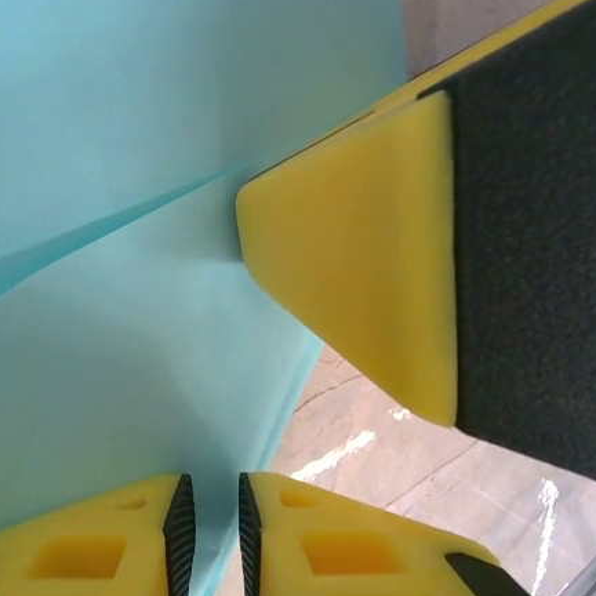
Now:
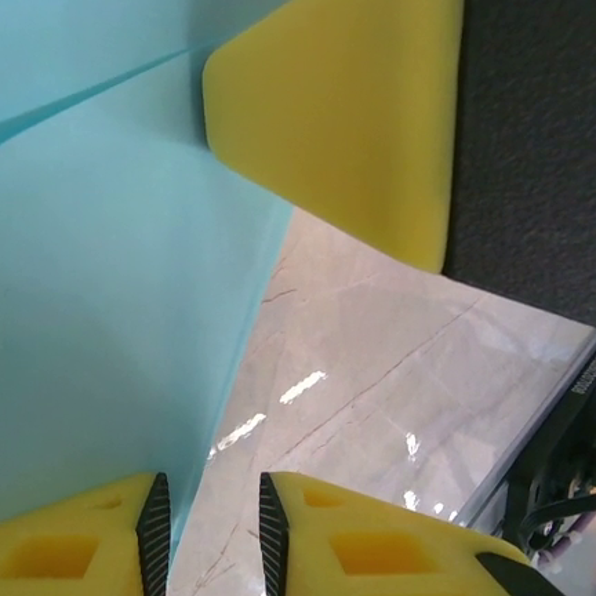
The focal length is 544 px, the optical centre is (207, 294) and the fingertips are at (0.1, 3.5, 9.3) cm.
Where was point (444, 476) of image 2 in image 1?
[551, 544]
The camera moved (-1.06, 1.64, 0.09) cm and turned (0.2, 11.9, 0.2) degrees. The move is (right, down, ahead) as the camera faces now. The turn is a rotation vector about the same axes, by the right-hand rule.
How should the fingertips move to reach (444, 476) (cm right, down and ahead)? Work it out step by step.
In image 1: (551, 544)
Lens distortion: small
Without the rotation = (551, 544) rotated by (-0.2, -11.9, -0.2) degrees = (411, 521)
Parallax in y = 521 - 476 = 45 px
Pixels from centre = 521 - 294 = 227 px
Depth = (focal length * move down - pixels from centre * move ahead) / parallax = (544 * 1.64 - 227 * 0.09) / 45 = (892.16 - 20.43) / 45 = 871.73 / 45 = 19.4 cm
Right of the camera: about 8.6 cm
Down from the camera: about 6.6 cm
Offset = (right, down, depth) - fingertips = (8.6, 6.6, 19.4) - (0.1, 3.5, 9.3) = (8.5, 3.1, 10.1) cm
Between the fingers? no
